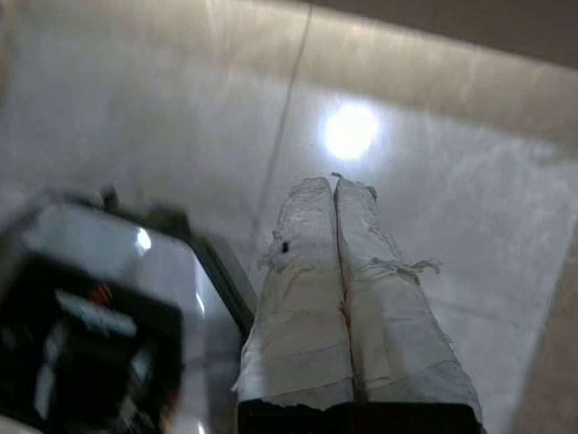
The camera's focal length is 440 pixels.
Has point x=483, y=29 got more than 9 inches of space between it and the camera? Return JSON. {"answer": true}
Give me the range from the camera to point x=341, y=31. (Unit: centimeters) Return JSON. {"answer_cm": 80.2}
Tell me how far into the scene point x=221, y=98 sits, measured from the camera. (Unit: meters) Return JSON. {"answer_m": 0.843}
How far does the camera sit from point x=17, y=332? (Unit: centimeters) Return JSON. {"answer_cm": 66.6}
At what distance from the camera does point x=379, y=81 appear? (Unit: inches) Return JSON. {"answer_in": 31.6}
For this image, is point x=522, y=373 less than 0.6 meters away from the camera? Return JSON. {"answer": false}
